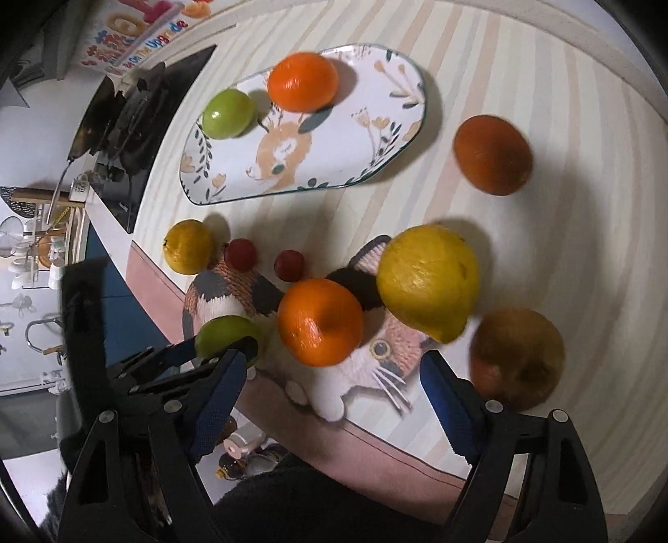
Input: Where in the image can you see a dark orange fruit? Write "none" for anything that's not in the picture.
Output: [493, 154]
Input: Is it the spot at [230, 155] or the brownish fruit near [518, 359] that's closer to the camera? Write "none" for anything that's not in the picture.
Output: the brownish fruit near [518, 359]
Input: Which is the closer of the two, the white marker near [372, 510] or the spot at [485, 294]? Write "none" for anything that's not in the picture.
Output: none
